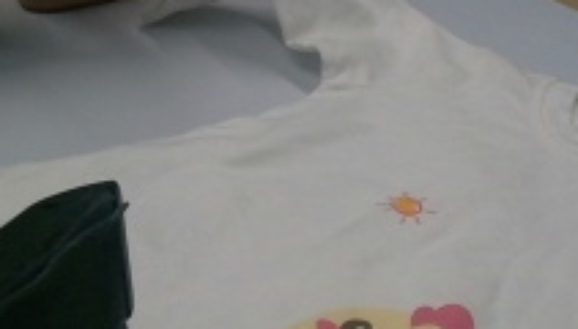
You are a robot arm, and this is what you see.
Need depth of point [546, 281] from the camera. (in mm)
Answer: 248 mm.
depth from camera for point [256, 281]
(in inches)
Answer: 10 in.
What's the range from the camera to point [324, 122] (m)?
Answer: 0.35 m.
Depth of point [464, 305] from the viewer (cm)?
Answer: 24 cm.
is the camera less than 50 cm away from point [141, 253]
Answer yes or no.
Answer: Yes.
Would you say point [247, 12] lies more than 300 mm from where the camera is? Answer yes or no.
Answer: Yes.
